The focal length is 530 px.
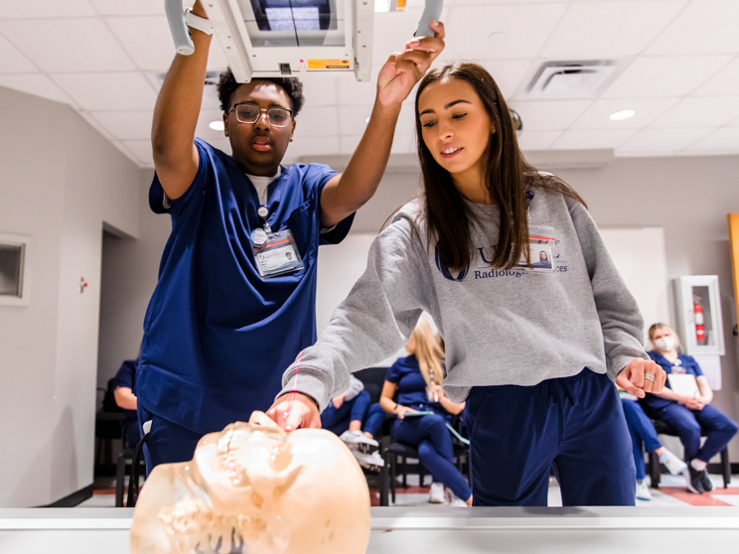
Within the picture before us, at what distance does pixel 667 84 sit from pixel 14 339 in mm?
4936

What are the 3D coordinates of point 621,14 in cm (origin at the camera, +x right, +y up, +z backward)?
(145, 151, -303)

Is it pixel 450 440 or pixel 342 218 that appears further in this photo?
pixel 450 440

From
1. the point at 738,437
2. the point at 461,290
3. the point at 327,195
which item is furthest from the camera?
the point at 738,437

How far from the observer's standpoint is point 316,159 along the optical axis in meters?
5.17

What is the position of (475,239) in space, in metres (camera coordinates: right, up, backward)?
(0.22, 0.08, -1.07)

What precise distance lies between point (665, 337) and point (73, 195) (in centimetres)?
490

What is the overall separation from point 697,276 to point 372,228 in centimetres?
319

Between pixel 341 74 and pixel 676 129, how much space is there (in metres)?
4.83

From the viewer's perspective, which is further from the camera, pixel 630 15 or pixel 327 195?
pixel 630 15

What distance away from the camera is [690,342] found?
497 cm

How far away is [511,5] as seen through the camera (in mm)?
2944

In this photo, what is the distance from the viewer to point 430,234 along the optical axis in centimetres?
107

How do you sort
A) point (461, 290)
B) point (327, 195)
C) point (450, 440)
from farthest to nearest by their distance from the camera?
point (450, 440) → point (327, 195) → point (461, 290)

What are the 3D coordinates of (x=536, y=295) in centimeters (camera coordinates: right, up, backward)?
(32, -4, -101)

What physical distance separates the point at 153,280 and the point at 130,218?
0.65 meters

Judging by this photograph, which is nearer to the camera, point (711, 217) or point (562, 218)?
point (562, 218)

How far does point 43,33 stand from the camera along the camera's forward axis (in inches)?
120

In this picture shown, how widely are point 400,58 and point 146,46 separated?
2.86m

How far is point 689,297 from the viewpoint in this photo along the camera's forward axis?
5022 millimetres

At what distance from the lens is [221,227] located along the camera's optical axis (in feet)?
3.73

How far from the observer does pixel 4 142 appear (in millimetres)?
3579

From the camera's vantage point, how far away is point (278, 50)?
2.52 ft
